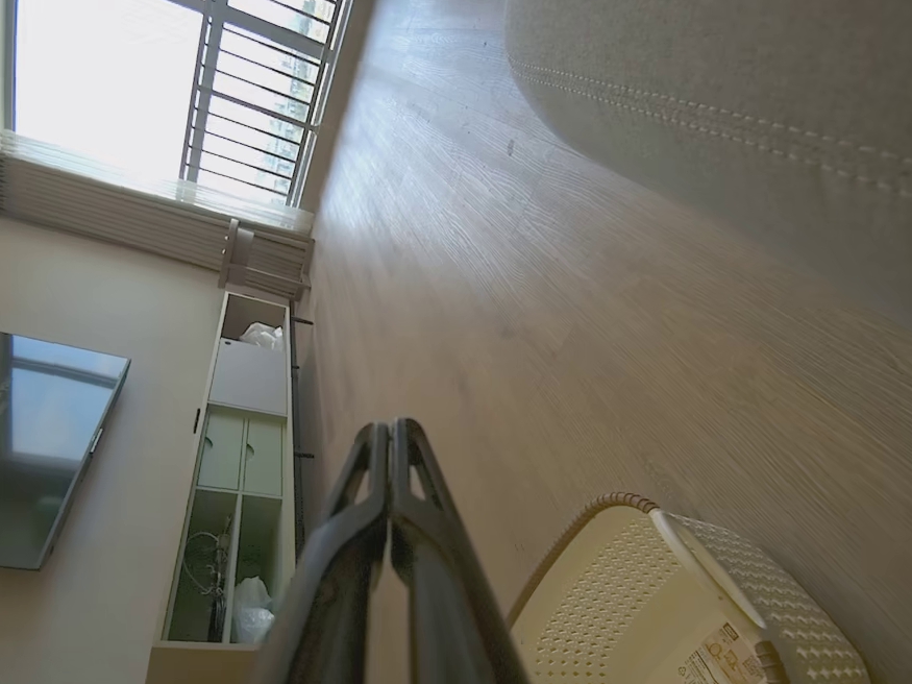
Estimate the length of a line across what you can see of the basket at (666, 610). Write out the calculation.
True size ≈ 25.0 cm
Opposite edges: (513, 610), (822, 610)
Size in pixels = 822 − 513 = 309 px
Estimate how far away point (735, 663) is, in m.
0.45
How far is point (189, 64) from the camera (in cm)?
328.1
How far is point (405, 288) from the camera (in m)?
1.53
